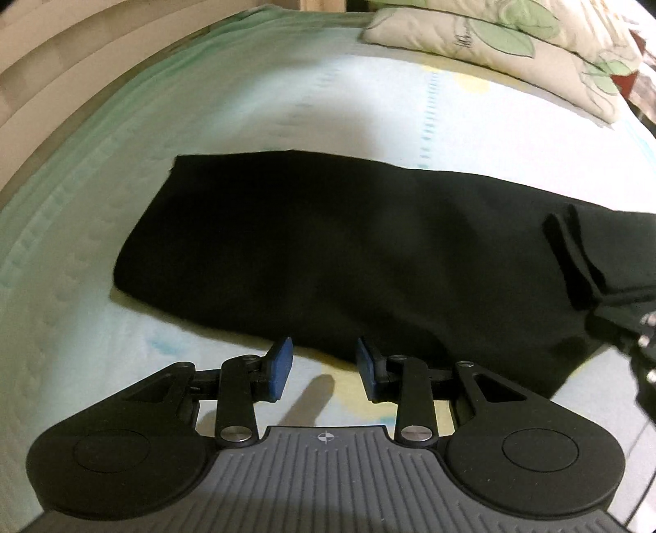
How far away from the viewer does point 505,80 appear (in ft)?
1.363

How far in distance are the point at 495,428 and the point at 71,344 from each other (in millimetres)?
298

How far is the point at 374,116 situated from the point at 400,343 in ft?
0.899

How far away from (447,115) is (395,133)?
0.095 meters

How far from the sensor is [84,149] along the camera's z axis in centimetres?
32.2

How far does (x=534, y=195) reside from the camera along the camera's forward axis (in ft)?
0.800

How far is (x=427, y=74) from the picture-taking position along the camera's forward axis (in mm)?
397

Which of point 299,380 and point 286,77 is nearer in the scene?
point 299,380

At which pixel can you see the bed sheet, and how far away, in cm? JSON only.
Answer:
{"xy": [287, 90], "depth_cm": 36.3}

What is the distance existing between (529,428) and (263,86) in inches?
18.42

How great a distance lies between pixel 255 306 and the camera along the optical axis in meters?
0.194

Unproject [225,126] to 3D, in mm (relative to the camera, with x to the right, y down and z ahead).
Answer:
(-121, -184, 323)

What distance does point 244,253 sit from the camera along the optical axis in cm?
21.3

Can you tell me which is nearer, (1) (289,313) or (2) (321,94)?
(1) (289,313)

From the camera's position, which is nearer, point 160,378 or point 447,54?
point 160,378

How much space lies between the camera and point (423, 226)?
0.727 feet

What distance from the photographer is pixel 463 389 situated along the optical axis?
0.077m

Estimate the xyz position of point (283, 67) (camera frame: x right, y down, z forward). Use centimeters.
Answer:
(-6.9, -34.6, 41.0)
